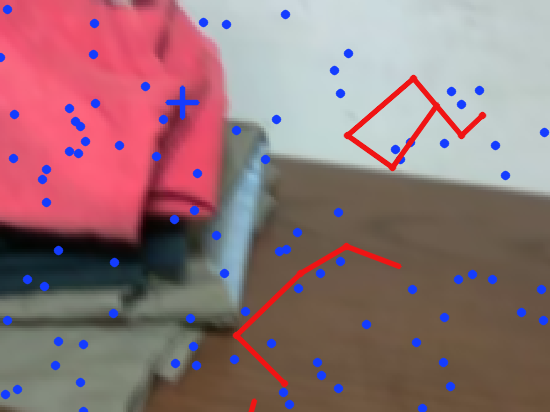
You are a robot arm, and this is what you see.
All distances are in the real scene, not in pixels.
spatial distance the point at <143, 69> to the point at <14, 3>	6.6 centimetres
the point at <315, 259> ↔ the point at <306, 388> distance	12.8 centimetres
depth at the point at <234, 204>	47.4 centimetres
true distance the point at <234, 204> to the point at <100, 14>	14.0 centimetres
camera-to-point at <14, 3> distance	37.3 centimetres
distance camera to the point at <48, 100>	35.3 centimetres
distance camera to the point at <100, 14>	39.2 centimetres
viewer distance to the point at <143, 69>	37.9 centimetres
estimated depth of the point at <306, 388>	36.4 centimetres
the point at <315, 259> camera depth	47.8 centimetres
